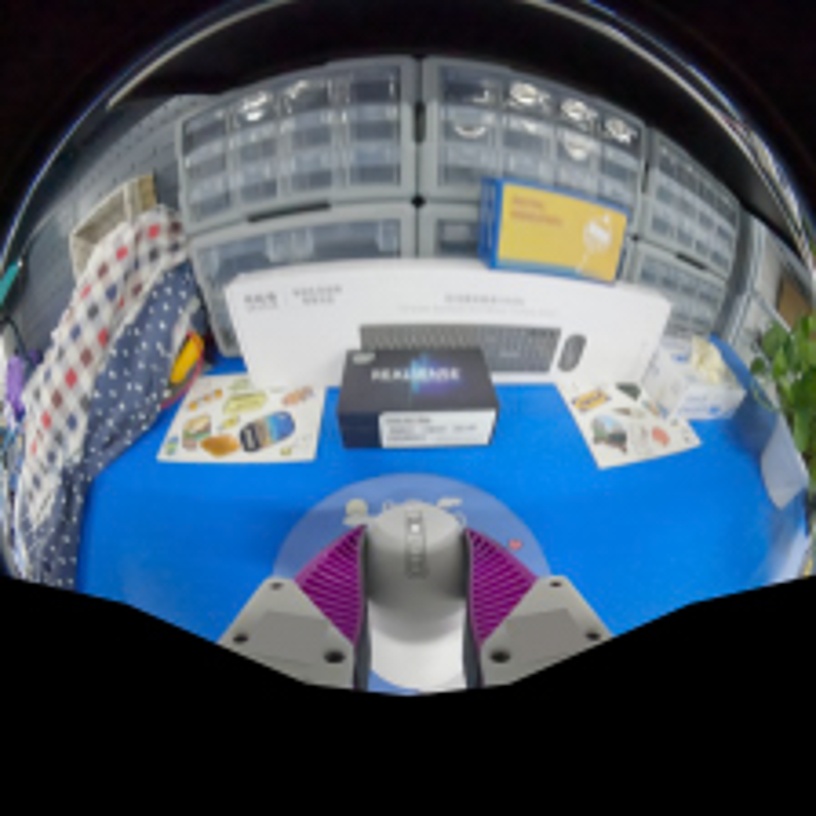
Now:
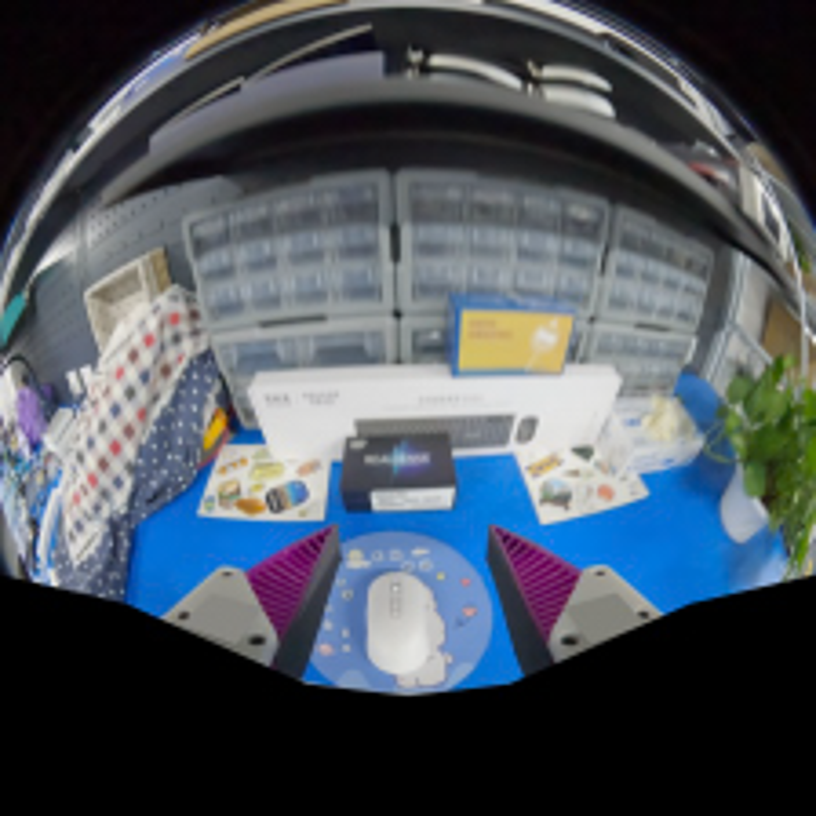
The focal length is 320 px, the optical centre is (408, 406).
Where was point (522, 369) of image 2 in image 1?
[573, 270]
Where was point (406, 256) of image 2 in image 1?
[431, 135]
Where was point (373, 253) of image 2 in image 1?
[392, 132]
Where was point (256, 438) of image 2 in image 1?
[237, 367]
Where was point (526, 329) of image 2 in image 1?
[577, 219]
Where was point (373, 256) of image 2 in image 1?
[392, 136]
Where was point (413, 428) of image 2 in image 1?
[435, 339]
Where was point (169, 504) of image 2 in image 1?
[128, 449]
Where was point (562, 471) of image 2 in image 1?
[612, 408]
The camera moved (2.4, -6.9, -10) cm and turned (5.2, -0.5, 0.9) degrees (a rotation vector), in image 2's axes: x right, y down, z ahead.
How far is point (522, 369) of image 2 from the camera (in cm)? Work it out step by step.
Match in image 1: (573, 270)
Lens distortion: too large to triangulate
Depth by eye ≈ 38.0 cm
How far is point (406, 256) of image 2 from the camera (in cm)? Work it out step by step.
Match in image 1: (431, 135)
Lens distortion: too large to triangulate
Depth by eye ≈ 34.8 cm
